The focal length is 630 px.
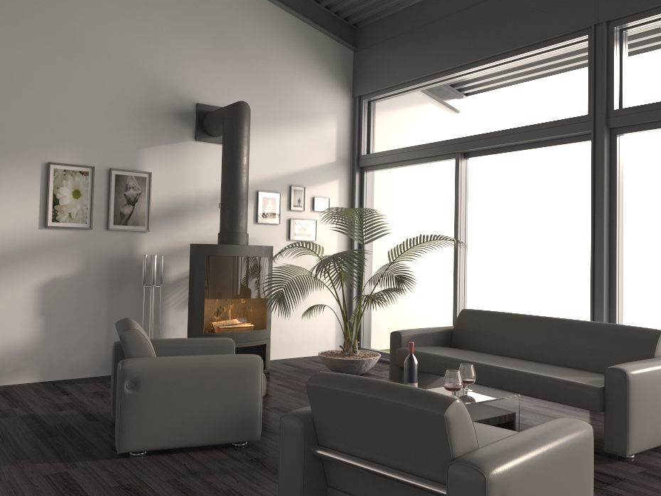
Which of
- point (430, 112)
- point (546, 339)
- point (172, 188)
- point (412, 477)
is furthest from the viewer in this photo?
point (430, 112)

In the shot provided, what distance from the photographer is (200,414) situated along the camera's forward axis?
3.72 metres

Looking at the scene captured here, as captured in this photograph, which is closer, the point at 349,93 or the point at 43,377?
the point at 43,377

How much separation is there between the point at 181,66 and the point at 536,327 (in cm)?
419

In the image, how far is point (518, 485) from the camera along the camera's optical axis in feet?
6.61

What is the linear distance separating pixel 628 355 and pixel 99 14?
5.32m

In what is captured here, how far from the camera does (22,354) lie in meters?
5.51

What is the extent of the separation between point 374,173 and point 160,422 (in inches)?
190

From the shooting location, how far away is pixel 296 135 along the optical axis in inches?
281

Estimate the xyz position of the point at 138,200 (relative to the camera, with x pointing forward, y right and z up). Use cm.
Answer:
(607, -184, 45)

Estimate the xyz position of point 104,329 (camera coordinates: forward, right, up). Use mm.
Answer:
(5912, -2091, -751)

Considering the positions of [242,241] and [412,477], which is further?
[242,241]

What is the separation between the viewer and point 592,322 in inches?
182

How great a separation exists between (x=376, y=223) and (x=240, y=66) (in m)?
2.24

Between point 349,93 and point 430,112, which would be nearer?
point 349,93

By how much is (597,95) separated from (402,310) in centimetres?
389

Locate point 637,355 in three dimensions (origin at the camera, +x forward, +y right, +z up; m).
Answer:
(4.24, 2.07, -0.72)

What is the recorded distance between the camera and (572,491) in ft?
7.59

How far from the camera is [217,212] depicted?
259 inches

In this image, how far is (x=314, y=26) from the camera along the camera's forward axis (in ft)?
23.8

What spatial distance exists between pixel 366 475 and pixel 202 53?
520 cm

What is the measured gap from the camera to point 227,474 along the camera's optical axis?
337 centimetres

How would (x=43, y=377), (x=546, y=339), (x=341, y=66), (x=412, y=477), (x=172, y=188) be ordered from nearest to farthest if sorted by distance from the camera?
(x=412, y=477)
(x=546, y=339)
(x=43, y=377)
(x=172, y=188)
(x=341, y=66)
